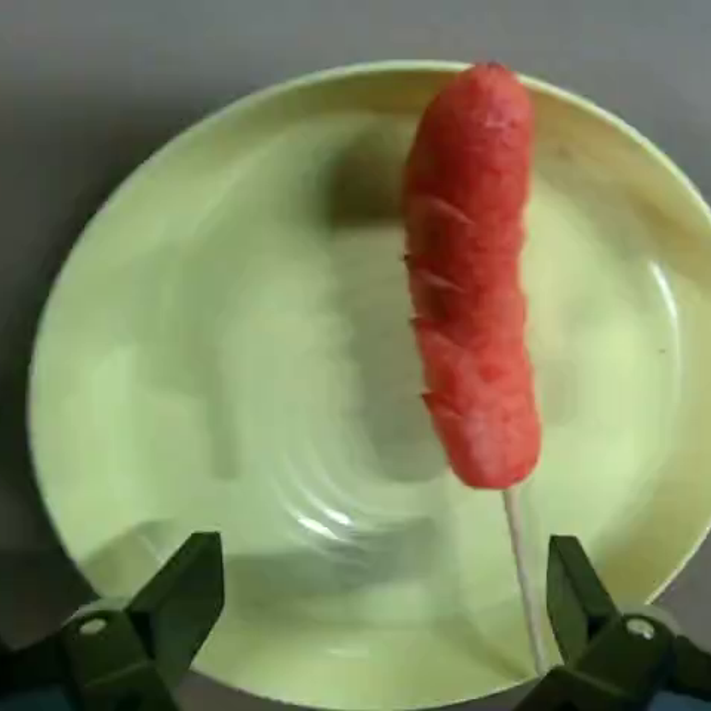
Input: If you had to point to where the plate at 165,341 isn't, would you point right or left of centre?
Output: right
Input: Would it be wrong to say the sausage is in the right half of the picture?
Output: no
